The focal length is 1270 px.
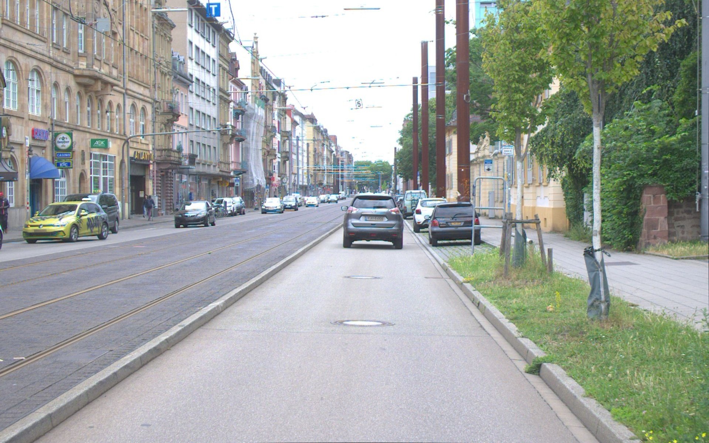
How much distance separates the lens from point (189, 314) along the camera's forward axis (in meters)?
15.3

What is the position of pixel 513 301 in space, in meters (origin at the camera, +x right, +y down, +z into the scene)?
(2.37, 1.23, 18.57)

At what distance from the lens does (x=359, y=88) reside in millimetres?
68986

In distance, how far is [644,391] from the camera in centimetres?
946

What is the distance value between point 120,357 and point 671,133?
22783 mm

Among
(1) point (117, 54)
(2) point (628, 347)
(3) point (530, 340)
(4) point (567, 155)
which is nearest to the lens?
(2) point (628, 347)

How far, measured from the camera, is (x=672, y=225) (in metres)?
30.3

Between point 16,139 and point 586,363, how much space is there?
4798cm

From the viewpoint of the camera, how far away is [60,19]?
2535 inches

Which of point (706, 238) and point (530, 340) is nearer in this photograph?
point (530, 340)

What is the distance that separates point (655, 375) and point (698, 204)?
21056 mm

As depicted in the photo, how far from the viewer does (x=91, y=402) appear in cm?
895

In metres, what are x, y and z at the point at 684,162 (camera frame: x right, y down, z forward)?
(7.92, -1.29, 30.21)

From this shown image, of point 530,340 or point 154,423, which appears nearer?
point 154,423

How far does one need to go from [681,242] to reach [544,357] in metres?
19.5

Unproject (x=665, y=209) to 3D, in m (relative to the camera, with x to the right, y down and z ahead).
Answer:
(7.52, -0.19, 30.38)

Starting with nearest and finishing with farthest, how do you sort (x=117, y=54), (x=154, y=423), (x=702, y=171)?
(x=154, y=423)
(x=702, y=171)
(x=117, y=54)

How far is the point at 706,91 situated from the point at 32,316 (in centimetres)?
2153

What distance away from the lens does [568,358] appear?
465 inches

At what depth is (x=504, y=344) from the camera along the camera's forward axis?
45.9 ft

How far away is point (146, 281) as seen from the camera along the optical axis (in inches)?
855

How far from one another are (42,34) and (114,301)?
46.5 meters

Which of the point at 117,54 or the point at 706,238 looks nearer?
the point at 706,238
